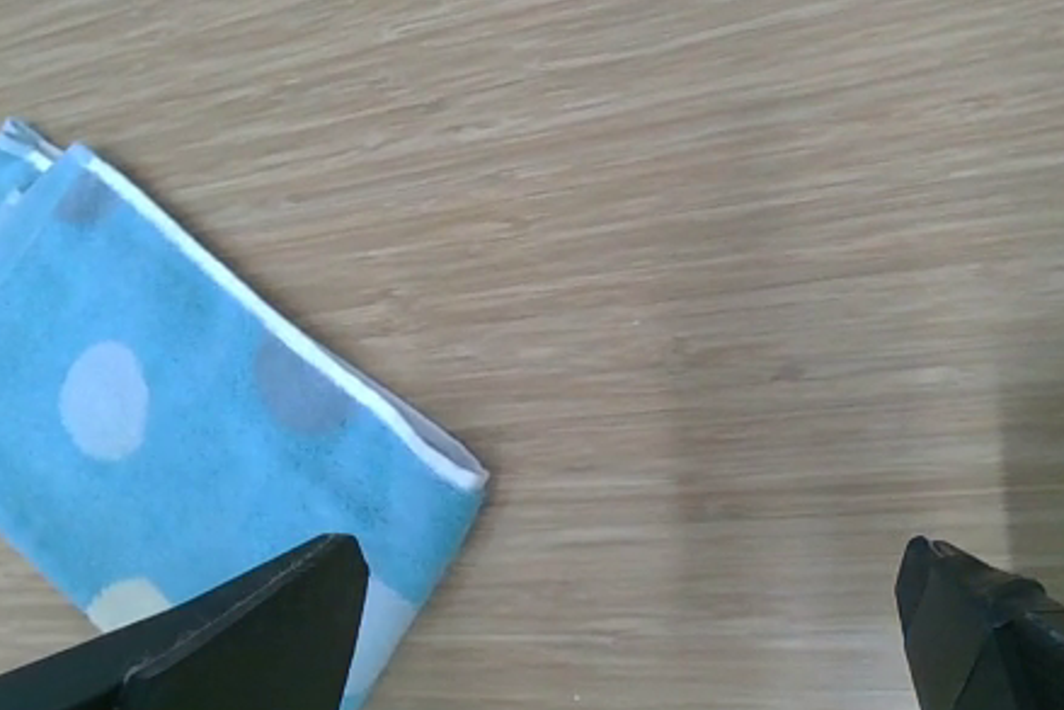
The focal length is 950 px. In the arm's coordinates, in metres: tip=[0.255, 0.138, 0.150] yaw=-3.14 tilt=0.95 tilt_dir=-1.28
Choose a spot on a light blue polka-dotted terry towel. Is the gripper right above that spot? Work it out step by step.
Light blue polka-dotted terry towel: at (88, 376)
Spot straight below the gripper: (808, 526)
Offset right in the picture ≈ -0.264 m
Offset up in the picture ≈ 0.049 m
Picture right, in the arm's axes = (cos(yaw), sin(yaw)) = (cos(-3.14), sin(-3.14)) = (-1.000, -0.002)
Picture up, in the arm's axes = (-sin(yaw), cos(yaw)) = (0.002, -1.000)
Move = offset right × picture right + offset up × picture up = -0.264 × (-1.000, -0.002) + 0.049 × (0.002, -1.000) = (0.264, -0.048) m
Goal = tip + move = (0.255, 0.138) + (0.264, -0.048) = (0.519, 0.090) m
Distance to move = √(0.264² + (-0.048)²) = 0.268 m
Lined up (within 0.02 m)? 0.268 ≥ 0.02, so no
